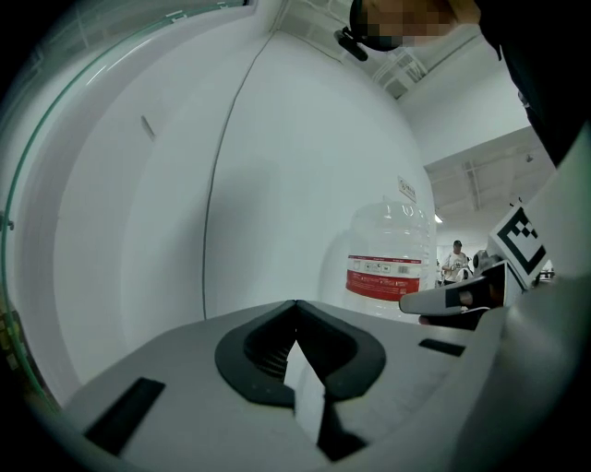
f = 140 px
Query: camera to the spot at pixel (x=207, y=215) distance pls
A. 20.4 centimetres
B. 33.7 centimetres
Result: B.
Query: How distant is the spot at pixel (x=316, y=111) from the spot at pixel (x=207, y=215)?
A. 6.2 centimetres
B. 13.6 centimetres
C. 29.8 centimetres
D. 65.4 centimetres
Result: D.
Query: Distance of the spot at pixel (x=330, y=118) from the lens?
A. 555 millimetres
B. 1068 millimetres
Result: A.
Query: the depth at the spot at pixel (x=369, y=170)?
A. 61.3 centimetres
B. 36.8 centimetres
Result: A.
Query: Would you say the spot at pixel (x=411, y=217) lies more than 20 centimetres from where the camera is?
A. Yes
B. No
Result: A.
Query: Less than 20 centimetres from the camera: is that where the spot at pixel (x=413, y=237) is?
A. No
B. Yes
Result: A.
